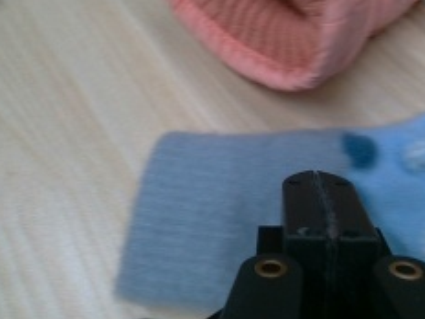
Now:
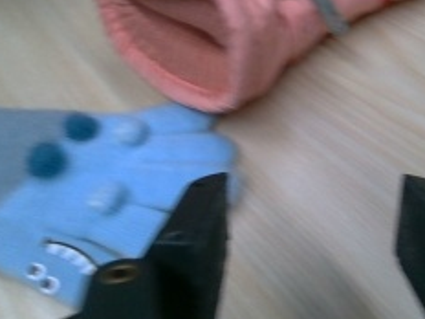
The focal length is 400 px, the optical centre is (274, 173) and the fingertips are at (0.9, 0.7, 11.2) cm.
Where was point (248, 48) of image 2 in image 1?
[340, 19]
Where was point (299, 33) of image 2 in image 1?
[390, 2]
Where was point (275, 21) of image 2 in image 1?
out of view
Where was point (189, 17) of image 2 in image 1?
out of view
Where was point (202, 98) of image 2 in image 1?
[271, 71]
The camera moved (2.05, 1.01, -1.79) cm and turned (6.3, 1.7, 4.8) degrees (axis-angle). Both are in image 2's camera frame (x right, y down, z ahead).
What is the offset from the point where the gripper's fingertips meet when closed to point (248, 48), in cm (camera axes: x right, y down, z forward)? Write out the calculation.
In image 1: (340, 19)
Lens distortion: small
Without the rotation = (340, 19) rotated by (-6.3, -1.7, -4.8) degrees = (315, 64)
Disparity in x = 315 - 248 = 67 px
Pixels from centre = 315 - 274 = 41 px
Depth = (focal length * move right - pixels from centre * move ahead) / disparity = (400 * 2.05 - 41 * (-1.79)) / 67 = (820 - (-73.39)) / 67 = 893.39 / 67 = 13.3 cm
Right of the camera = (x - centre x) * depth / focal length = (248 - 274) * 13.3 / 400 = -0.9 cm
Down from the camera = (y - centre y) * depth / focal length = (48 - 173) * 13.3 / 400 = -4.2 cm
From the fingertips = (right, down, depth) - fingertips = (-0.9, -4.2, 13.3) - (0.9, 0.7, 11.2) = (-1.8, -4.9, 2.1) cm
Is that point where the fingertips would close? no
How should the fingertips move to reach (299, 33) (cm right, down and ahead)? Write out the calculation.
In image 1: (390, 2)
Lens distortion: small
Without the rotation = (390, 2) rotated by (-6.3, -1.7, -4.8) degrees = (361, 45)
Disparity in x = 361 - 299 = 62 px
Pixels from centre = 361 - 274 = 87 px
Depth = (focal length * move right - pixels from centre * move ahead) / disparity = (400 * 2.05 - 87 * (-1.79)) / 62 = (820 - (-155.73)) / 62 = 975.73 / 62 = 15.7 cm
Right of the camera = (x - centre x) * depth / focal length = (299 - 274) * 15.7 / 400 = 1.0 cm
Down from the camera = (y - centre y) * depth / focal length = (33 - 173) * 15.7 / 400 = -5.5 cm
From the fingertips = (right, down, depth) - fingertips = (1.0, -5.5, 15.7) - (0.9, 0.7, 11.2) = (0.1, -6.2, 4.5) cm
Is that point where the fingertips would close? no
